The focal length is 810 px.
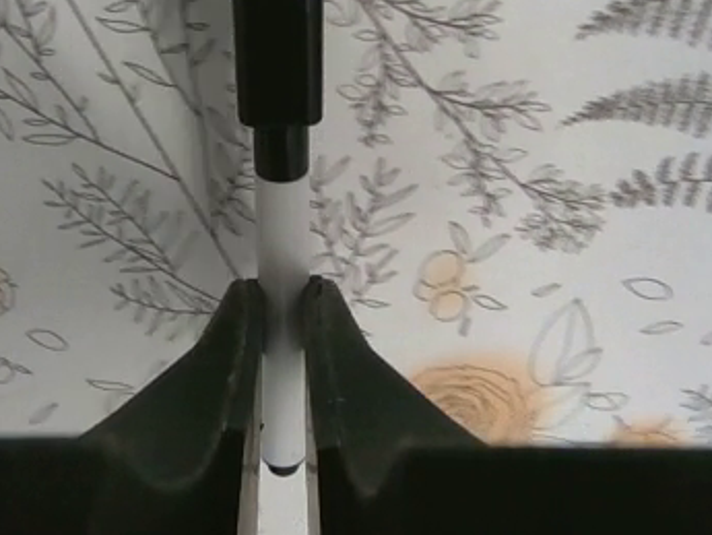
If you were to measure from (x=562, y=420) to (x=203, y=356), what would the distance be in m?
0.131

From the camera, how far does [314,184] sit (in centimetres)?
15.7

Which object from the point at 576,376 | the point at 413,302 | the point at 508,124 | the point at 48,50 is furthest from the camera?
the point at 576,376

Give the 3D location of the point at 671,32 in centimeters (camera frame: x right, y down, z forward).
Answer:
(5.9, -4.4, 15.2)

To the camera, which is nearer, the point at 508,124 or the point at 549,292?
the point at 508,124

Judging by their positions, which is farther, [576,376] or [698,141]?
[576,376]

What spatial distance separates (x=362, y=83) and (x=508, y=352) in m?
0.078

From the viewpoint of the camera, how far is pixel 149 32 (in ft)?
0.439

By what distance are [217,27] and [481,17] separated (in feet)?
0.154

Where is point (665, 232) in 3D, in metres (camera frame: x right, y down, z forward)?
(0.066, -0.008, 0.180)

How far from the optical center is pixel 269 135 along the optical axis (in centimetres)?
11.2

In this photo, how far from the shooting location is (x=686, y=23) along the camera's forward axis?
15.1 cm

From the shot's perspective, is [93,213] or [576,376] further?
[576,376]

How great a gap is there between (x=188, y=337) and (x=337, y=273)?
3.5 centimetres

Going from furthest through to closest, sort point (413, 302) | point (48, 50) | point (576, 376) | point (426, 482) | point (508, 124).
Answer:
point (576, 376), point (413, 302), point (508, 124), point (48, 50), point (426, 482)

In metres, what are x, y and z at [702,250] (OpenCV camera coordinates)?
(0.076, -0.004, 0.185)

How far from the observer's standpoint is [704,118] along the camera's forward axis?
0.538 feet

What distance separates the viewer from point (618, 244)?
179 millimetres

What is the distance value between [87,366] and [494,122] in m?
0.100

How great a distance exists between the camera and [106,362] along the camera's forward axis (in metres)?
0.175

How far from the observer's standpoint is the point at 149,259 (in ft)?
0.528

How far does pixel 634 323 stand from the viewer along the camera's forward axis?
0.637ft

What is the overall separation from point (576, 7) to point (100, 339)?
0.116 m
